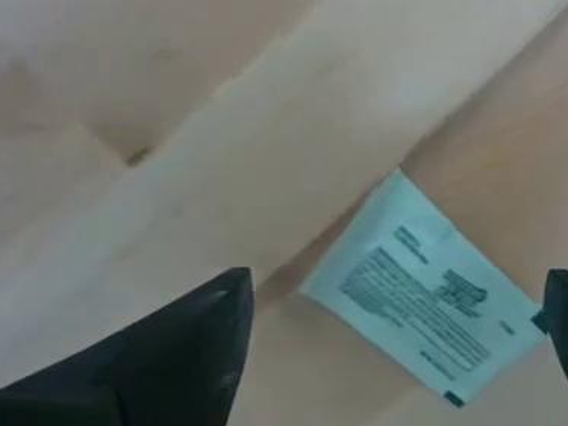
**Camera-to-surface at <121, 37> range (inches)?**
4

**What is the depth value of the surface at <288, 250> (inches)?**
5

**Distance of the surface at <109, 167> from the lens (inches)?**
4

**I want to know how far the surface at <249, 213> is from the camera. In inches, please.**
4

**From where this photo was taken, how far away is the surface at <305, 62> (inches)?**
4

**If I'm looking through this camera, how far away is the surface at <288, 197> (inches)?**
4

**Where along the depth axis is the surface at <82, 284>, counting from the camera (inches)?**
5

